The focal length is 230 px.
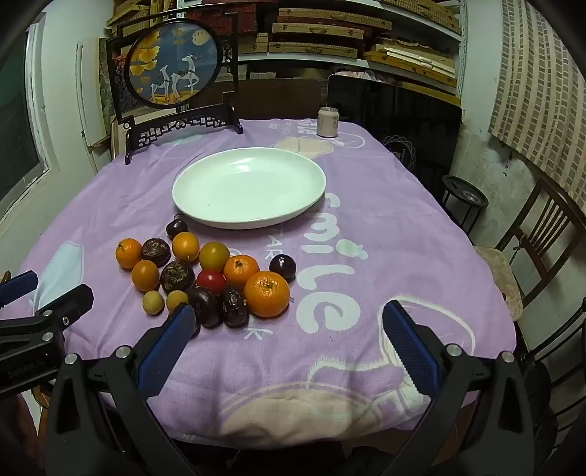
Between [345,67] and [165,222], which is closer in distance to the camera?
[165,222]

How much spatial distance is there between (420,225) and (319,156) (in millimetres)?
293

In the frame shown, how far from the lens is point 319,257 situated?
0.28 meters

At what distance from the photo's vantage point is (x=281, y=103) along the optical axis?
1191 millimetres

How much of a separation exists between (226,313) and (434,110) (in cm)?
162.5

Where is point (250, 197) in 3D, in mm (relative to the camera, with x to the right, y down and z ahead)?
(-66, -69, 368)

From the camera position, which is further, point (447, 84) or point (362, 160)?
point (447, 84)

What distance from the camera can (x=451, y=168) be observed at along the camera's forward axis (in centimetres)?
134.2

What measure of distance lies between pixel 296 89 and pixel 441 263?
1.29 meters

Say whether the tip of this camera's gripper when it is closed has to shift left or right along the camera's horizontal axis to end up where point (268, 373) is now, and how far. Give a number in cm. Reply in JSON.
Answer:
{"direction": "left", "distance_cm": 2.0}

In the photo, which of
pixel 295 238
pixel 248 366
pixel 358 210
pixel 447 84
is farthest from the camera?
pixel 447 84

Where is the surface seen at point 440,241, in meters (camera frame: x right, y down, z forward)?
(0.236, 0.003, 0.296)

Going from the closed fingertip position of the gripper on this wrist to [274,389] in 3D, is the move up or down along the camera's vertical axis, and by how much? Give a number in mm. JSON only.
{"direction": "down", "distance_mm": 89}

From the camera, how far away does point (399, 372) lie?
0.537 feet

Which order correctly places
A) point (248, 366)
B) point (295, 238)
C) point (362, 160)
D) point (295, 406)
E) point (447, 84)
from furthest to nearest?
point (447, 84), point (362, 160), point (295, 238), point (248, 366), point (295, 406)

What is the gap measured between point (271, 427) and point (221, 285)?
0.486 feet

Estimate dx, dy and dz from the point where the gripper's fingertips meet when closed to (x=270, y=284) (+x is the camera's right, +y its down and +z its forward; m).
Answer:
(-0.020, 0.006, 0.082)

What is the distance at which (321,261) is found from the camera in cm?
27.4

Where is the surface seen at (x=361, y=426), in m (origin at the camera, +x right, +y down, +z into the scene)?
(0.059, 0.156, 0.131)

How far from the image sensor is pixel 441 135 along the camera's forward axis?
1173 mm

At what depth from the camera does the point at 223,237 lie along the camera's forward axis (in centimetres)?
30.1

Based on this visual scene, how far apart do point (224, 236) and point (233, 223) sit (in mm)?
41

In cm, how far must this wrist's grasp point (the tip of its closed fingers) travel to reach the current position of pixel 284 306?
8.6

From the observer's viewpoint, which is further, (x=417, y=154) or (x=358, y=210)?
(x=417, y=154)

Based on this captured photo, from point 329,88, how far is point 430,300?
1.27 m

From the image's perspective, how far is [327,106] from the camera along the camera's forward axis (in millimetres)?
1147

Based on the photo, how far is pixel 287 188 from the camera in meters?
0.39
